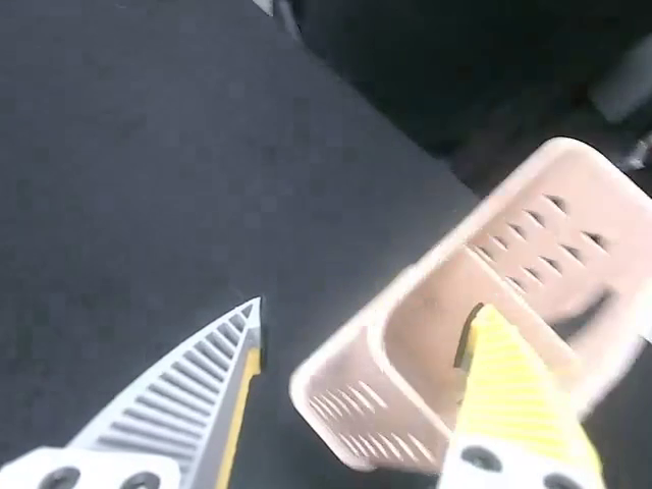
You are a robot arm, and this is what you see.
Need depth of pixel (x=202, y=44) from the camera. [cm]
35.3

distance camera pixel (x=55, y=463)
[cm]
7.0

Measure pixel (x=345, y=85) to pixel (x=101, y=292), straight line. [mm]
239

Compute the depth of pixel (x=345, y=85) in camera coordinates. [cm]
37.4

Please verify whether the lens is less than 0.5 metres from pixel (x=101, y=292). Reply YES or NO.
YES

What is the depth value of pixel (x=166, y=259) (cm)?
29.3

